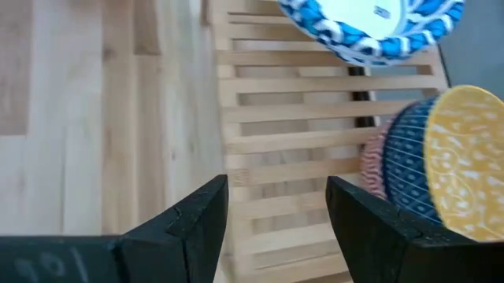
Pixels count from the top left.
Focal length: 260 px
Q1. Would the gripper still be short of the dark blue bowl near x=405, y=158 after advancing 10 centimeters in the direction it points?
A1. no

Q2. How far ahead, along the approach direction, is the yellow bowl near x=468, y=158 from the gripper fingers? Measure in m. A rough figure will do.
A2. 0.10 meters

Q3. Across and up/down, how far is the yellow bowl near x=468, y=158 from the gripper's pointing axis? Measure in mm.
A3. right by 165 millimeters / down by 29 millimeters

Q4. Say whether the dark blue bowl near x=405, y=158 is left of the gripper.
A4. no

